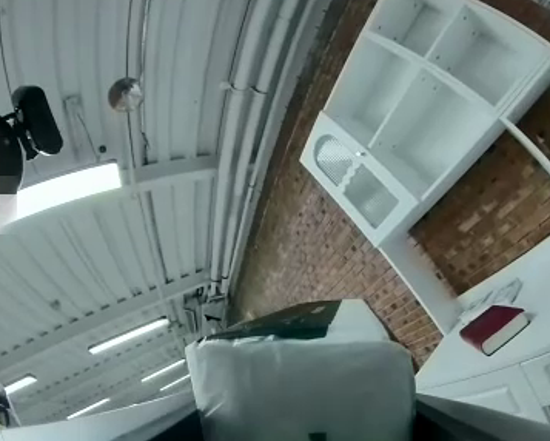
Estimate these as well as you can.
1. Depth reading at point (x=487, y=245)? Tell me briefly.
0.85 meters, roughly.
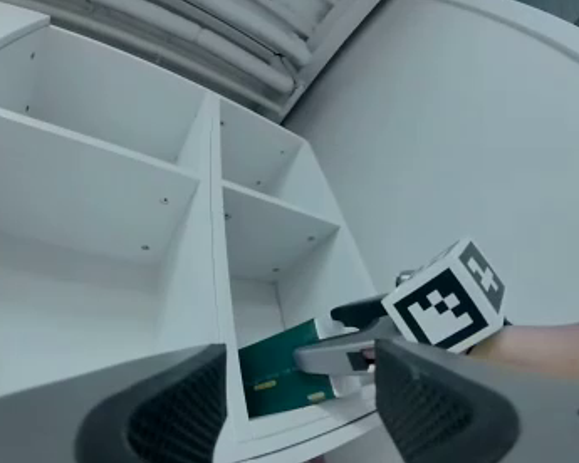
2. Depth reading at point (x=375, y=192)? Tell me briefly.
0.91 meters, roughly.
